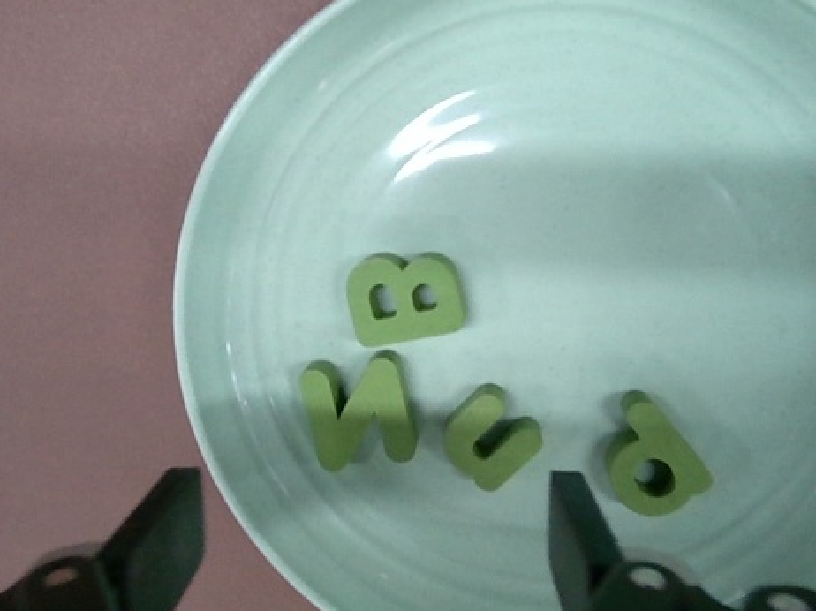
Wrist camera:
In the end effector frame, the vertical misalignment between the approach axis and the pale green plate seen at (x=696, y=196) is 8cm up.
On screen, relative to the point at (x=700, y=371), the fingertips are lower.
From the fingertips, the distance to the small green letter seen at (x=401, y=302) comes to 6cm.
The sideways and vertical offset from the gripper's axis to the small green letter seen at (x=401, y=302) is 1cm right and 5cm up.
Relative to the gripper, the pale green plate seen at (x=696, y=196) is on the right.
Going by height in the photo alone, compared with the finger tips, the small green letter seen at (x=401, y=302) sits higher.
